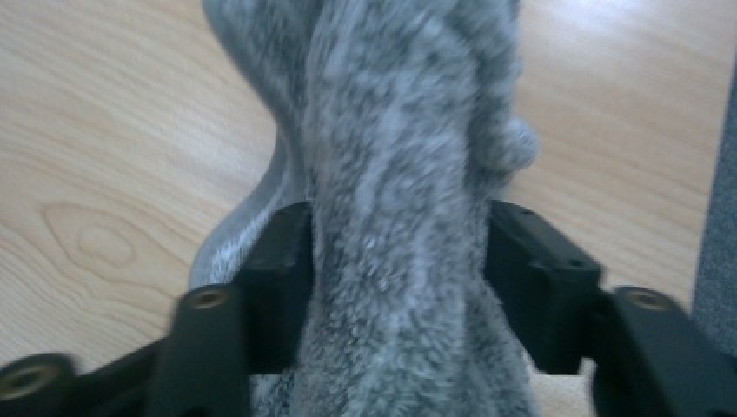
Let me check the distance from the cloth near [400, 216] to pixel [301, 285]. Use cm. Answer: around 2.4 centimetres
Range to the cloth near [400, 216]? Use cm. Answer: around 7.6 centimetres
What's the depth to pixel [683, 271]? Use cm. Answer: around 14.2 centimetres
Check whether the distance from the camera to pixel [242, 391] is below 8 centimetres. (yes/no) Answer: yes
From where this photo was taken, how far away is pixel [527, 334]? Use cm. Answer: around 7.7 centimetres
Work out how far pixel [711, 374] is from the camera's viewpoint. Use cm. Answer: around 4.9 centimetres
